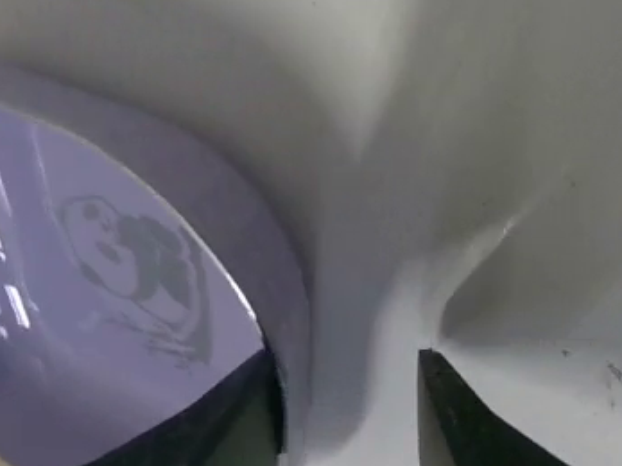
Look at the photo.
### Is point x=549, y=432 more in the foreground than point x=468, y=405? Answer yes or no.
no

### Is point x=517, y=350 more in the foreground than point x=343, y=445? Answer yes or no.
yes

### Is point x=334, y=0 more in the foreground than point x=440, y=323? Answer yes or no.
yes

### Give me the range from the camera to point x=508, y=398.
14.8 cm

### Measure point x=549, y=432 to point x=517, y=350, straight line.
2.3 cm

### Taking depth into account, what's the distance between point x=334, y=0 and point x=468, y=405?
7.1 cm

